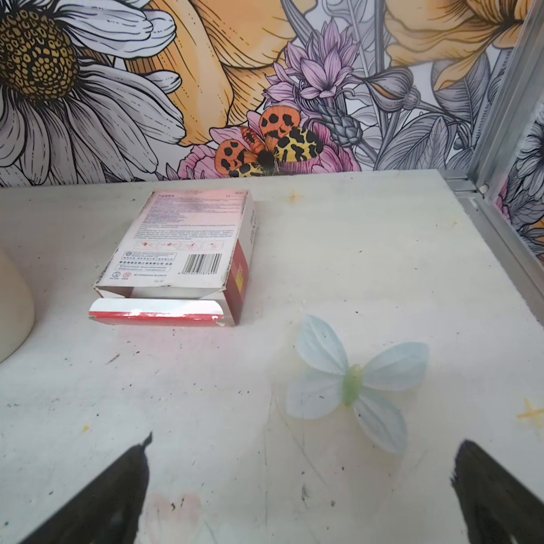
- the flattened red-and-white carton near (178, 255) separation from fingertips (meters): 0.202
